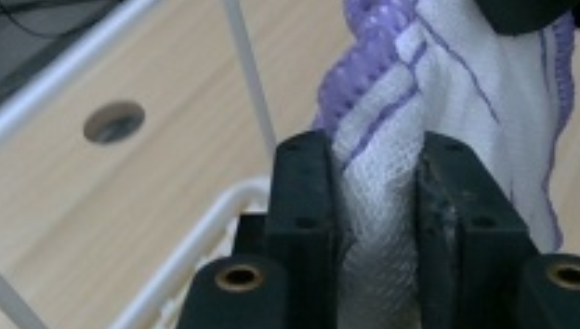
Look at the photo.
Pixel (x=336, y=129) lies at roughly 10.1 centimetres from the camera.
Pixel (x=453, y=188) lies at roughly 8.1 centimetres from the camera.
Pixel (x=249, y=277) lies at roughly 7.0 centimetres from the camera.
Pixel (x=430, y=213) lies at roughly 8.4 centimetres from the camera.
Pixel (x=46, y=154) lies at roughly 46.7 centimetres from the camera.
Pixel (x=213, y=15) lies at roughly 56.7 centimetres from the camera.
